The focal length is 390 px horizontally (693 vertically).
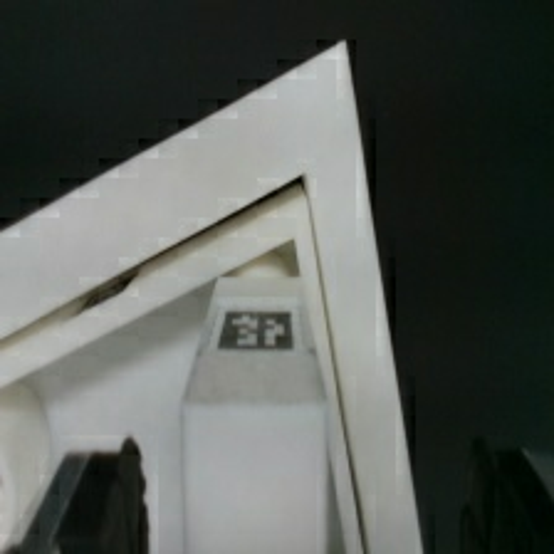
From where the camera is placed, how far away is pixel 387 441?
0.145m

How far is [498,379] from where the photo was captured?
0.174 meters

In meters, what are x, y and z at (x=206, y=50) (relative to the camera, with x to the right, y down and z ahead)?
(-0.029, -0.049, 0.154)

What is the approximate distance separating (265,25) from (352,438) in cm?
9.5

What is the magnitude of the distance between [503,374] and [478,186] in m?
0.049

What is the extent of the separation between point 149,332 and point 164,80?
5.9cm

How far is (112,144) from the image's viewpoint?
15.8cm

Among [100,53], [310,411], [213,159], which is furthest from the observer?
[100,53]

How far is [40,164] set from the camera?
158 mm

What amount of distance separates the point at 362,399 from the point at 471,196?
0.069 metres

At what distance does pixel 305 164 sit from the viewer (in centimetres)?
13.3

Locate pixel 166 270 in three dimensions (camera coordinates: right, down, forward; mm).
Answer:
(-40, 0, 136)

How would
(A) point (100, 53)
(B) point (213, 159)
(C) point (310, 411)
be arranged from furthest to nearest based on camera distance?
(A) point (100, 53) → (B) point (213, 159) → (C) point (310, 411)

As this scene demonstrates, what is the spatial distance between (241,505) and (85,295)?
0.287ft

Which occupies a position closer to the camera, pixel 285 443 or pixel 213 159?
pixel 285 443

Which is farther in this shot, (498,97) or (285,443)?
(498,97)

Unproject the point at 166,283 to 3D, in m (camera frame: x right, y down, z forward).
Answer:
(-0.040, 0.002, 0.137)

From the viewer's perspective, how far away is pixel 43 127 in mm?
156

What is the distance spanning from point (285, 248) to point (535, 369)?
0.119 meters

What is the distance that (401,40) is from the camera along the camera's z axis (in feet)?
0.509

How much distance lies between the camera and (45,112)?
156 millimetres

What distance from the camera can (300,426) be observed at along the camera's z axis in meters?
0.081
